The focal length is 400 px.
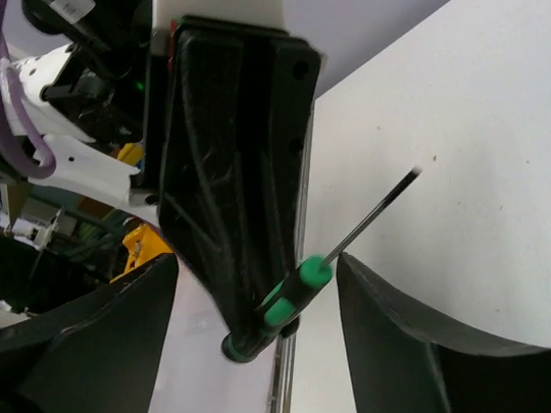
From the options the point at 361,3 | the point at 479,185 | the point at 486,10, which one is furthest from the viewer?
the point at 361,3

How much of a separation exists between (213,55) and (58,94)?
0.619ft

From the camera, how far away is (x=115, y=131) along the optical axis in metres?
0.29

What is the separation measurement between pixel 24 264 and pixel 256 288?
8.317ft

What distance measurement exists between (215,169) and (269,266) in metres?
0.05

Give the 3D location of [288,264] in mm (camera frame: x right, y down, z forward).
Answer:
(5, 25, 171)

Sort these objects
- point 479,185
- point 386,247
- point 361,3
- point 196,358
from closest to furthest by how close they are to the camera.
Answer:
point 479,185, point 386,247, point 361,3, point 196,358

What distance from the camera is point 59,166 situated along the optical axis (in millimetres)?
459

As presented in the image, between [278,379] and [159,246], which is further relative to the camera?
[159,246]

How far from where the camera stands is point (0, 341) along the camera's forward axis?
66 millimetres

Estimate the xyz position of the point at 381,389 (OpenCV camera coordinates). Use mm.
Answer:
(25, 42, 91)

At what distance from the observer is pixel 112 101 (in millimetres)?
261

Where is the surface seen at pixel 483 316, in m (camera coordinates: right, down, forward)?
(0.175, 0.093, 0.333)

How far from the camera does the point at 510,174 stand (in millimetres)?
370

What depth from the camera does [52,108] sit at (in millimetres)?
302

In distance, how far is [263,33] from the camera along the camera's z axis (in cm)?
16.9

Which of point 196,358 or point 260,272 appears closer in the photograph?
point 260,272

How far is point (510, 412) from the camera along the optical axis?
0.157 feet

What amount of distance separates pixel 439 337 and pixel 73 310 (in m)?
0.08

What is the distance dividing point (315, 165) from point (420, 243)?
257mm

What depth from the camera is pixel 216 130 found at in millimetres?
162

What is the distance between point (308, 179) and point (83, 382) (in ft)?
1.87

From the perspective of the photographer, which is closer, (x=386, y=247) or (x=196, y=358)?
(x=386, y=247)
